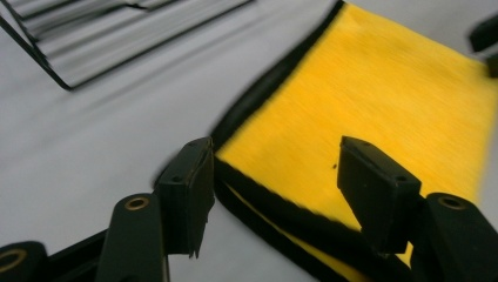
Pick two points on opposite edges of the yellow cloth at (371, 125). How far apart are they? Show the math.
Physical span ≈ 14.8 cm
Edges: (283, 84), (479, 176)
Apparent span = √((479 - 283)² + (176 - 84)²) = 217 px
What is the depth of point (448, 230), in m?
0.06
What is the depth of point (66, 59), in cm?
21.5
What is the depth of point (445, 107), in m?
0.19
